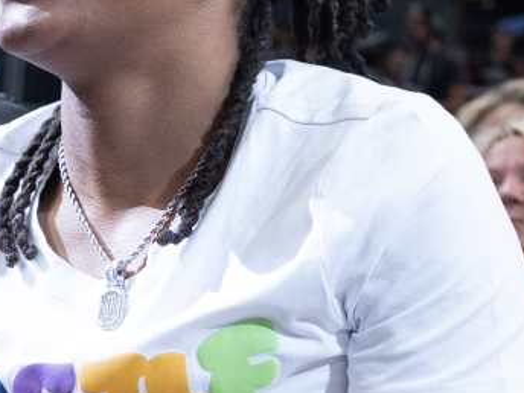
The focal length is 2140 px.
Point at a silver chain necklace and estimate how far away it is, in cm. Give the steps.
Pixel: (125, 264)
Endpoints: (60, 139), (119, 326)
Apparent size = √((119 - 60)² + (326 - 139)²) = 196 px
True size ≈ 13.7 cm
Depth = focal length · true size / apparent size = 2140 · 13.7 / 196 = 149.6 cm
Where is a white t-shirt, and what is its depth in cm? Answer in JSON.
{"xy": [215, 348], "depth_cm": 144.0}
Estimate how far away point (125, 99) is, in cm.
157.9
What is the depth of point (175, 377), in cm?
143.4
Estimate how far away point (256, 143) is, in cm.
155.6
